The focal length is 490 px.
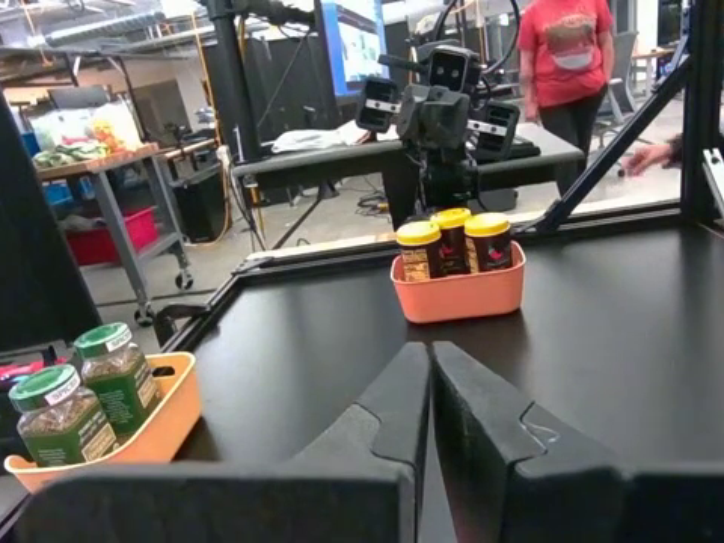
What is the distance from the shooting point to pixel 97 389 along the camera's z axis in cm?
43.5

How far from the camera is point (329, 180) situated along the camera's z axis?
3.786 ft

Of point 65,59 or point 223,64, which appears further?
point 65,59

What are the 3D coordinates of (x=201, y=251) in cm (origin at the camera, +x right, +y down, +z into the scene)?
(-139.1, -17.6, 432.1)

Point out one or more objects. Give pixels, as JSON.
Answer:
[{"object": "red shirt", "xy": [567, 55]}]

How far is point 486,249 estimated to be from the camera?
21.12 inches

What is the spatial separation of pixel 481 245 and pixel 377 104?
0.691ft

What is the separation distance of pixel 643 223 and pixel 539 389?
443 mm

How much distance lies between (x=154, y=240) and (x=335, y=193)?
1856 millimetres

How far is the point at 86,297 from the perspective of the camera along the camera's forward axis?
269.4 centimetres

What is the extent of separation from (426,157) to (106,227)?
2857 mm

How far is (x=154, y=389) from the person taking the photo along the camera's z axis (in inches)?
18.76

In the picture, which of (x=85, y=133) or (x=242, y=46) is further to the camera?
(x=85, y=133)

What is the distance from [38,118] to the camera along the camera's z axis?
2854 mm

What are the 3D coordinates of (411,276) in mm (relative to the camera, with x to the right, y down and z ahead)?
(57, 6, 564)

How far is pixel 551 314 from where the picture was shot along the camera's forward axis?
53.4 cm

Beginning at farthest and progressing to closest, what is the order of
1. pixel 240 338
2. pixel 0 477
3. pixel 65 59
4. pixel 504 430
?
1. pixel 65 59
2. pixel 0 477
3. pixel 240 338
4. pixel 504 430

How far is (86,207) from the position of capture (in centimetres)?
333.5
